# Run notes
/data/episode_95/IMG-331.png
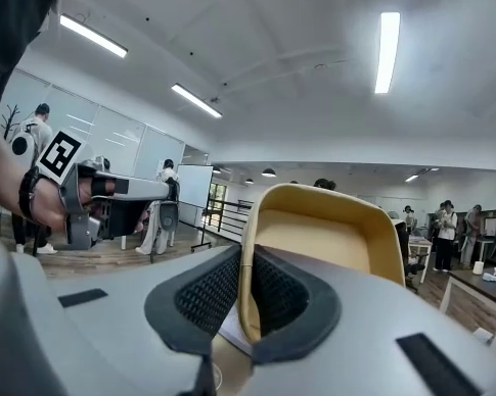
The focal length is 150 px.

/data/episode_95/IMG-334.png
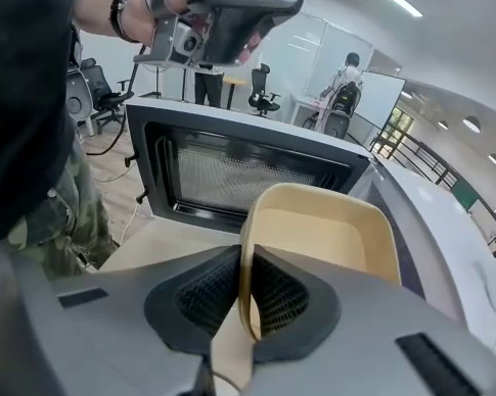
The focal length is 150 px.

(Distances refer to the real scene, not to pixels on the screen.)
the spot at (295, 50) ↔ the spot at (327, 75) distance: 0.88 m
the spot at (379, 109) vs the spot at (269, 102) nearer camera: The spot at (379, 109)
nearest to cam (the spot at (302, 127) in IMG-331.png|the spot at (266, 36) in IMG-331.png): The spot at (266, 36) in IMG-331.png
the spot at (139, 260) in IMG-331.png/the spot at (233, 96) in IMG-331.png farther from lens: The spot at (233, 96) in IMG-331.png
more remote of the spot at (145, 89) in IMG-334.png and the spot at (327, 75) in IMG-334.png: The spot at (145, 89) in IMG-334.png
